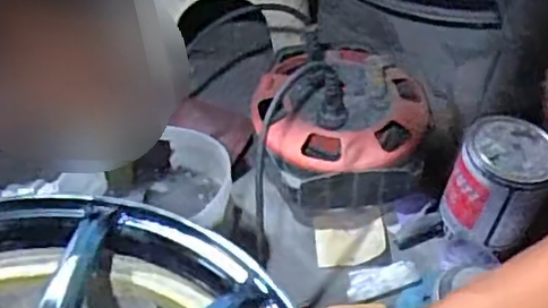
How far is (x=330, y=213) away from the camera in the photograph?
79.2cm

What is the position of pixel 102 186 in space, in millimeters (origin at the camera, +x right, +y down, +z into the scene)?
(-175, 35, 775)

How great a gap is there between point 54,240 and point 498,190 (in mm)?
407

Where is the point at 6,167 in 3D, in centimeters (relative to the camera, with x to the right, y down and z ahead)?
(-30.1, 1.6, 87.4)

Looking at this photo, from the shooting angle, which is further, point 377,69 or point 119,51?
point 119,51

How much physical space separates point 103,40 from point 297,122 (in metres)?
0.25

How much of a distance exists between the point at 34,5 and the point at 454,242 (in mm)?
512

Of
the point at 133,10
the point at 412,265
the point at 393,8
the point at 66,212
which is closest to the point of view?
the point at 66,212

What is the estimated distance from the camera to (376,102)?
0.79m

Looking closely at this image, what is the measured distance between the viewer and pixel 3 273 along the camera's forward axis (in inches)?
22.65

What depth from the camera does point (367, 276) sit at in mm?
726

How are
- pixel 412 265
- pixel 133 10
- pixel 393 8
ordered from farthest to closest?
pixel 393 8 > pixel 133 10 > pixel 412 265

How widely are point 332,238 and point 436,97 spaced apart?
0.32 meters

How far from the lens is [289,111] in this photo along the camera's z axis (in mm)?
784

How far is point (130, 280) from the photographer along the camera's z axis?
1.862ft

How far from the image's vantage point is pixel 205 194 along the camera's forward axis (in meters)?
0.78

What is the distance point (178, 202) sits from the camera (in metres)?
0.77

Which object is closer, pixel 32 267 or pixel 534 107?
pixel 32 267

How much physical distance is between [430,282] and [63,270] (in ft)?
1.20

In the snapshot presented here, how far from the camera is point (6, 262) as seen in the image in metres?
0.57

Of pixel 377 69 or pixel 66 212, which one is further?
pixel 377 69

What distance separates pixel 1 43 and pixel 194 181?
0.834 ft

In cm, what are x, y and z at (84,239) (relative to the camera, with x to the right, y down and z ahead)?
(-13.4, 6.3, 53.7)
